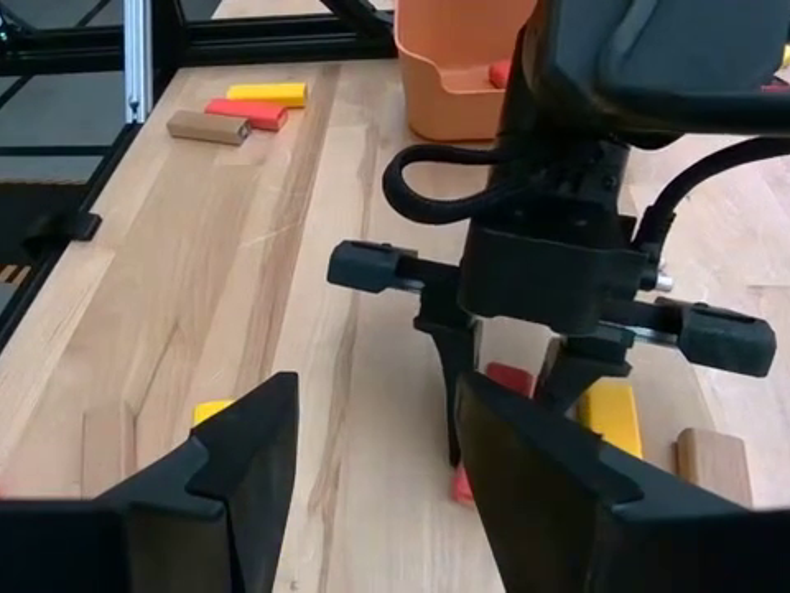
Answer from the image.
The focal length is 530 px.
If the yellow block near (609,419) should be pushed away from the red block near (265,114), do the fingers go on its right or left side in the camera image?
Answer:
Left.
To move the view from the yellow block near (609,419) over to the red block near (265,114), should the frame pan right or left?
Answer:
Left.
